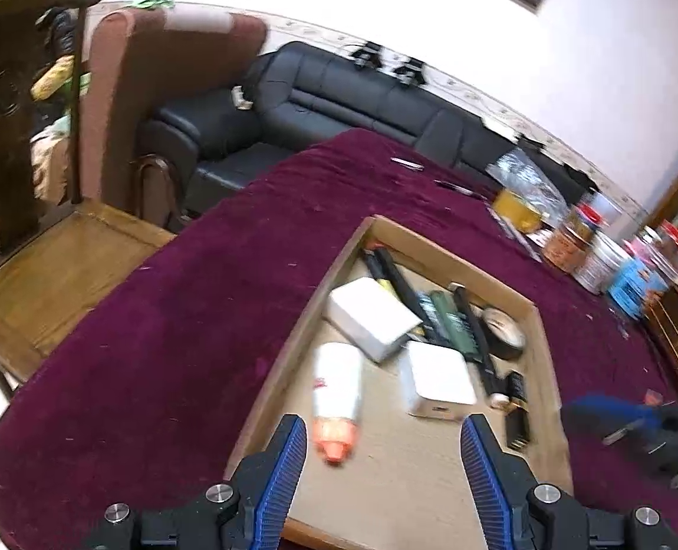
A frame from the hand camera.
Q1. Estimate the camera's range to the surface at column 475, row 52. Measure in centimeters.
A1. The camera is 141 centimeters from the surface at column 475, row 52.

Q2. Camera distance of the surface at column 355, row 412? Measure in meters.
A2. Somewhere near 0.19 meters.

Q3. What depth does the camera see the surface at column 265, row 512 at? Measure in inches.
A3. It's roughly 3 inches from the lens.

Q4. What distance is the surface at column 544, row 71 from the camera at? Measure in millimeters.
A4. I'd estimate 1359 millimeters.

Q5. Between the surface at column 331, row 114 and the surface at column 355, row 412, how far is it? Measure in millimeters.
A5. Approximately 1498 millimeters.

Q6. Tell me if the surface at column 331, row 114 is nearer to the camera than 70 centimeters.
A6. no

